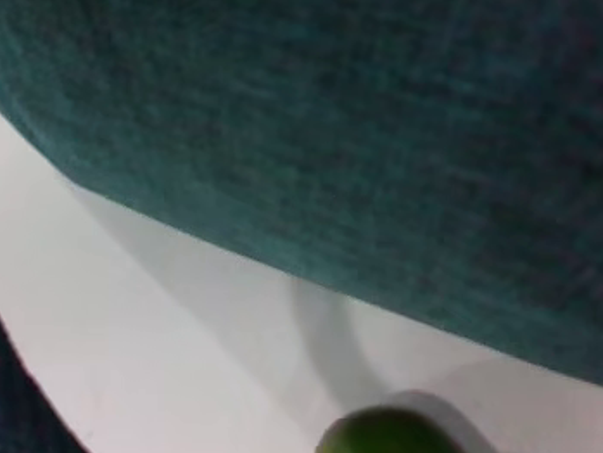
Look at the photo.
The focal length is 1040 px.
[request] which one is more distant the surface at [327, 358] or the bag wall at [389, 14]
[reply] surface at [327, 358]
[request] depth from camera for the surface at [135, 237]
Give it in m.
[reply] 0.254
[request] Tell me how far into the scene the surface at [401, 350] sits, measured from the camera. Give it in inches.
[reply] 9.8
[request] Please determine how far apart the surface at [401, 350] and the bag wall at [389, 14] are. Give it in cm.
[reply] 15.2
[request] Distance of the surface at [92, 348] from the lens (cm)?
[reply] 25.0
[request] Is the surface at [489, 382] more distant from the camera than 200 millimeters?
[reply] Yes.
